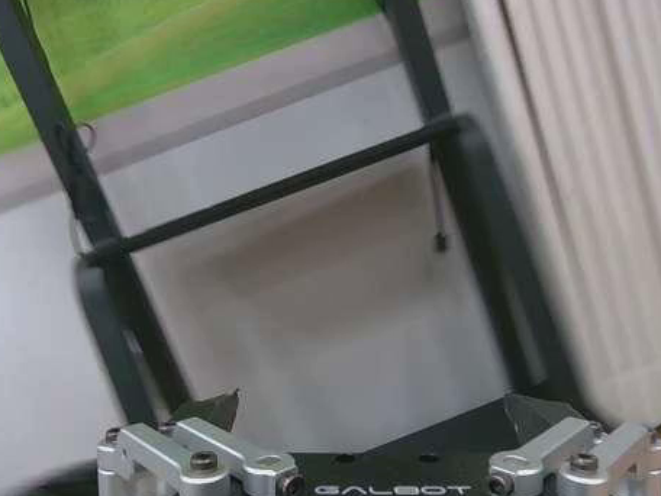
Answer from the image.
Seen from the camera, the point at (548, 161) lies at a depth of 32in.
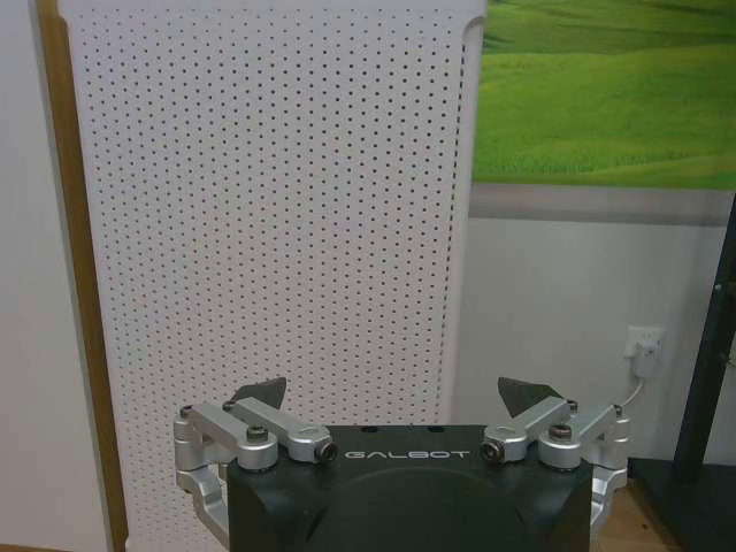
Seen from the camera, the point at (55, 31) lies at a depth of 26in.
